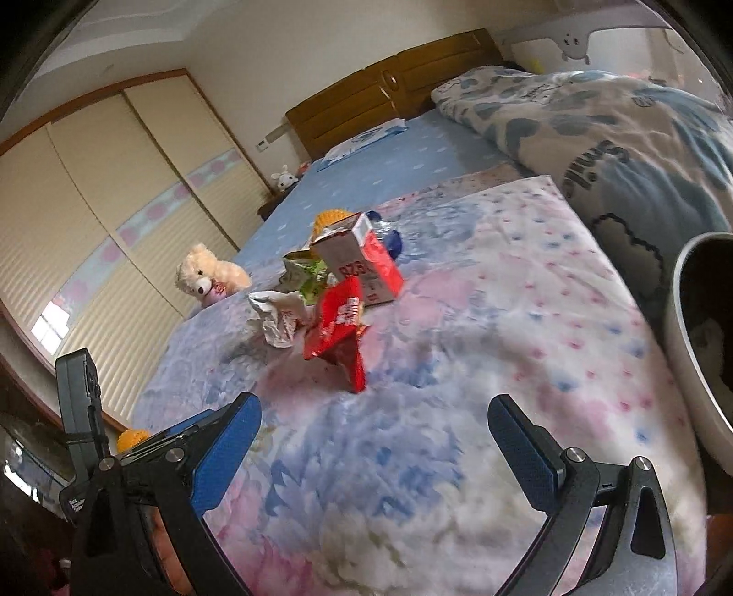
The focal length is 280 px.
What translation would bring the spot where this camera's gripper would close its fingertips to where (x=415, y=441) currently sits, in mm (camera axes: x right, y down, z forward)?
(25, 41, 32)

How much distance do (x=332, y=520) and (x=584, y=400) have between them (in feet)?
0.549

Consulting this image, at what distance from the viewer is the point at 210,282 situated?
598mm

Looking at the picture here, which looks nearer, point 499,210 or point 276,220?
point 499,210

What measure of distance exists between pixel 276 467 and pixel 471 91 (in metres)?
1.889

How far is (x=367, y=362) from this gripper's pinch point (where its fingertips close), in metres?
0.101

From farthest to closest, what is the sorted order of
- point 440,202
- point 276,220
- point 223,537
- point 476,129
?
point 276,220, point 476,129, point 440,202, point 223,537

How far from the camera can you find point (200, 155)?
169.6cm

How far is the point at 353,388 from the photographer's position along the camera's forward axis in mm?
218

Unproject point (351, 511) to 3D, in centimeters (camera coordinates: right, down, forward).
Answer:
(-1.3, 12.1, 14.4)

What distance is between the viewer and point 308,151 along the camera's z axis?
2064mm

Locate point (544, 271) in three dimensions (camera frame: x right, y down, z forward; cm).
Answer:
(14.0, -3.6, 19.8)

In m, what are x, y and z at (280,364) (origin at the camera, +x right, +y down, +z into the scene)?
(-0.099, 0.053, 0.292)

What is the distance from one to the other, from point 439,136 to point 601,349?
120.0 centimetres

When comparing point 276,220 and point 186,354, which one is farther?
point 276,220

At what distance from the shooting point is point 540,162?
0.380 meters

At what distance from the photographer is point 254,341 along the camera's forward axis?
0.364 m

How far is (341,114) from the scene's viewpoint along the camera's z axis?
1.809 m

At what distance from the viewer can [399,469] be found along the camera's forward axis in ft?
0.499

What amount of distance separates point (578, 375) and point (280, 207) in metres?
1.586

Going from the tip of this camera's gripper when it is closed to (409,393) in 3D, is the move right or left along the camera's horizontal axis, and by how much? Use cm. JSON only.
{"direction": "right", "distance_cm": 2.4}

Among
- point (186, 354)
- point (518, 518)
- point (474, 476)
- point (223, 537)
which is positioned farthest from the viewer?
point (186, 354)

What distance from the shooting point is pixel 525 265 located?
213 mm

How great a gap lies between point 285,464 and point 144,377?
4.872ft

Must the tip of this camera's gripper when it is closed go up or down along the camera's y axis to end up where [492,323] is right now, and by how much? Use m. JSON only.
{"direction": "up", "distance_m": 0.030}

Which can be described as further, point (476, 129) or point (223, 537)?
point (476, 129)

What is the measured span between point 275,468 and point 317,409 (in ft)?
0.206
